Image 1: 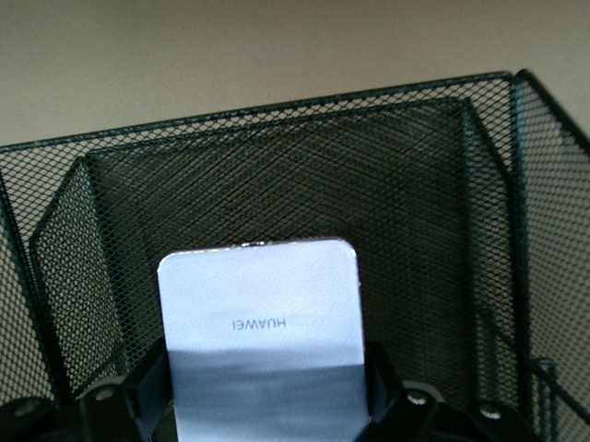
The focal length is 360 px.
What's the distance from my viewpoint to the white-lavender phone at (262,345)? 129 mm
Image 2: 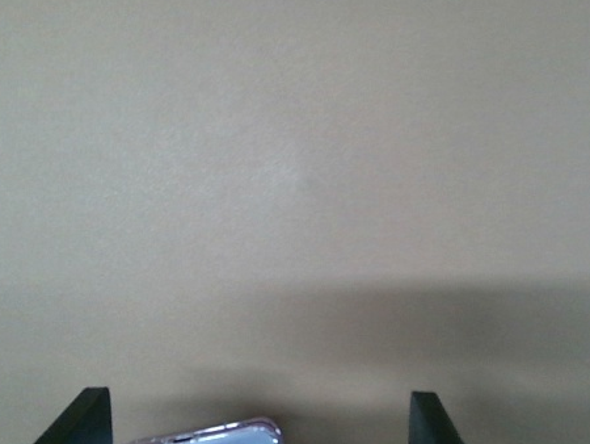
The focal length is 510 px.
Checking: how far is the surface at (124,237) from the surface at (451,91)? 153 mm
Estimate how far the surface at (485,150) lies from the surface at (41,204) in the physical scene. 194 mm
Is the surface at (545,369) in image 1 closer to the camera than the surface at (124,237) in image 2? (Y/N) Y
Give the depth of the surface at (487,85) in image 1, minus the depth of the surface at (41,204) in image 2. -66 mm
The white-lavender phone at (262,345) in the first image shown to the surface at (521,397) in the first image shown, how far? 136 mm
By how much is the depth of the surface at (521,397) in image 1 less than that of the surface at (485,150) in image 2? 34 mm
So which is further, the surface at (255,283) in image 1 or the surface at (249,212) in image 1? The surface at (249,212) in image 1
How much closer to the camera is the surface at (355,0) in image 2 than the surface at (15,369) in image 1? 53 mm
